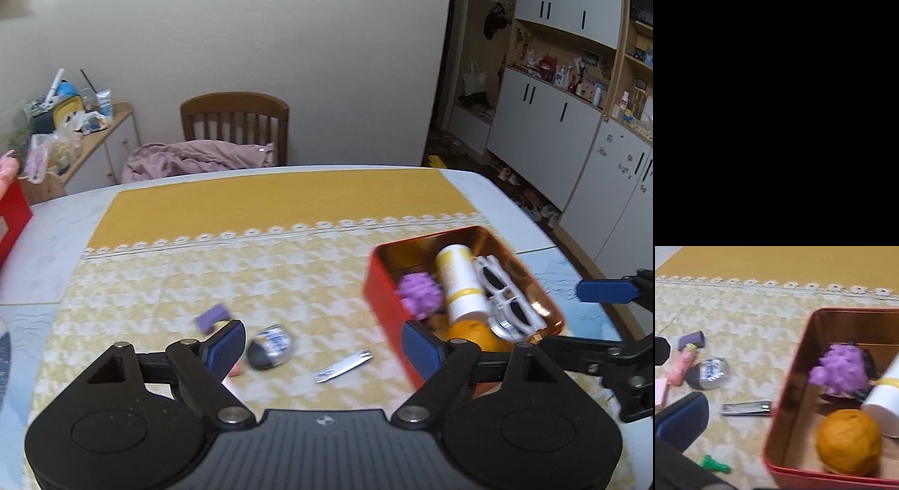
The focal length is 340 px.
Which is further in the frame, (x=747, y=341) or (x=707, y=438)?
(x=747, y=341)

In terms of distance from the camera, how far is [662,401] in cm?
38.0

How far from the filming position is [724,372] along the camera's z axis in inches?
15.04

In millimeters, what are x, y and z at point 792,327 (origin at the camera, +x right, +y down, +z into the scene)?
(20, -52, 429)

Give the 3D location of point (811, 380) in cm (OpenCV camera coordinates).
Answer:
(3.2, 1.2, 31.5)

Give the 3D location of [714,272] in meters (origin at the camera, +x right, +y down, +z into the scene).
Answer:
(-0.115, -0.168, 0.579)

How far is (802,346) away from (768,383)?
0.249ft

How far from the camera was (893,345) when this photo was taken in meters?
0.35

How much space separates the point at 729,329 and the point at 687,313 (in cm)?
9.4

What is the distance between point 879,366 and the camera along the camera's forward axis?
34.2 centimetres

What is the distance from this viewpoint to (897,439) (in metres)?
0.28

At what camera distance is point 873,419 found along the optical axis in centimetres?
27.1

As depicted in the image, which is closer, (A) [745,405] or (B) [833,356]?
(B) [833,356]

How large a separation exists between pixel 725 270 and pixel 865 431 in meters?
0.43

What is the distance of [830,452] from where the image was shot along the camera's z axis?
244mm

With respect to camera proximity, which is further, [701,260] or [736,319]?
[701,260]

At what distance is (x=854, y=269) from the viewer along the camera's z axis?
0.49 meters

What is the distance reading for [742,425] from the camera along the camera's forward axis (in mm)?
343

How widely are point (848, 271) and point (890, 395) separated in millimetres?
281

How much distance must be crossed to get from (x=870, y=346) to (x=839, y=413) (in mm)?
127

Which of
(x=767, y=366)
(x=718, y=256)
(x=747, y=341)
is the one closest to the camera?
(x=767, y=366)

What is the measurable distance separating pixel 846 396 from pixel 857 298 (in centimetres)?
16.8

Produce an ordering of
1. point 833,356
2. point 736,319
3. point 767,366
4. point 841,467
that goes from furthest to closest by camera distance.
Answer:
point 736,319 → point 767,366 → point 833,356 → point 841,467
